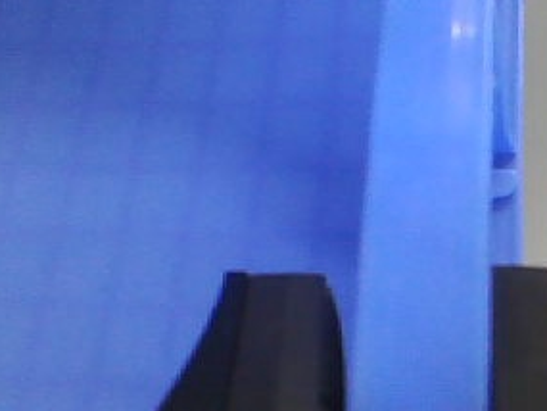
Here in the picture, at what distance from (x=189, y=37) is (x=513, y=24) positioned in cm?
13.2

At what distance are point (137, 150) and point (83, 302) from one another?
0.049 m

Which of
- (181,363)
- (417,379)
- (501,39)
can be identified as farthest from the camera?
(181,363)

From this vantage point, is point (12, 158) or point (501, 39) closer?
point (501, 39)

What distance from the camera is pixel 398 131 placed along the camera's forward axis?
13.3 centimetres

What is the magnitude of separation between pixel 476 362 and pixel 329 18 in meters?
0.226

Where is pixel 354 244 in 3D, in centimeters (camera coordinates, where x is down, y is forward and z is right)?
(1.2, 28.4, 2.4)

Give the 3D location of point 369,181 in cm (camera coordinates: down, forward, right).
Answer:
(-0.3, 12.8, 1.3)

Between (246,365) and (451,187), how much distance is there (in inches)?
1.50

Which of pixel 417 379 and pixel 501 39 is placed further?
pixel 501 39

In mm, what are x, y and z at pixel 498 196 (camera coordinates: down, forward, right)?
(-2, 224, 53)

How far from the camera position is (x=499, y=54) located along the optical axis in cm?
16.7

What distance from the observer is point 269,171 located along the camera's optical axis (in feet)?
0.980

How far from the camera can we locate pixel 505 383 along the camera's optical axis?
97 mm

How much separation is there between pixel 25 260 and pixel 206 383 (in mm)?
221

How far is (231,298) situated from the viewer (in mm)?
112

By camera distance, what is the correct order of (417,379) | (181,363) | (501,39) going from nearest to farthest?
1. (417,379)
2. (501,39)
3. (181,363)

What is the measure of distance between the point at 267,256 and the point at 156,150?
5.3 cm

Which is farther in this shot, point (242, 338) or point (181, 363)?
point (181, 363)

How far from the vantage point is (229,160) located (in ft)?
0.995

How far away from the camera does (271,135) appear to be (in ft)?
0.993

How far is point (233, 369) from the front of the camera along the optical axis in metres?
0.100

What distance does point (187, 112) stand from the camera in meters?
0.312
